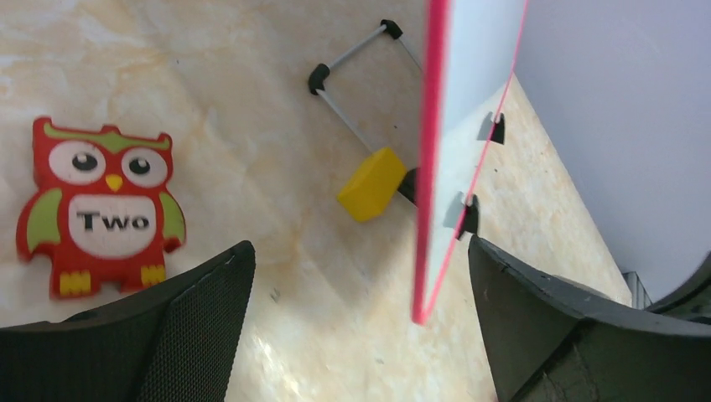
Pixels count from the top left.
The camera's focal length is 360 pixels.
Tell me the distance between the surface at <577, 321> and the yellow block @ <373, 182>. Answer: 175 mm
